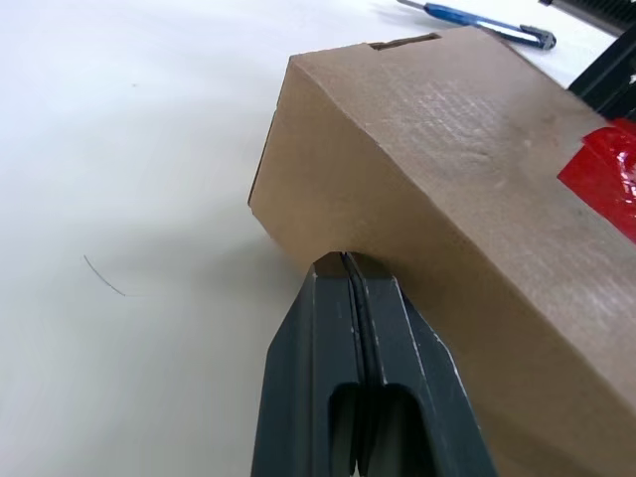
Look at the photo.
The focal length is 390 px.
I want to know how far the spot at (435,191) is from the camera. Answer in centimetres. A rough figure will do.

8 centimetres

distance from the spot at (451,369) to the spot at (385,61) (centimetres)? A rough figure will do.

8 centimetres

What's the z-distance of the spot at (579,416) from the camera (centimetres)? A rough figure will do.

7 centimetres

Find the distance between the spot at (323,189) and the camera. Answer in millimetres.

98 millimetres

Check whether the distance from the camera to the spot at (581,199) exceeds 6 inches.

no

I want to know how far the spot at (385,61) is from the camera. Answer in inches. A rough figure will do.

4 inches

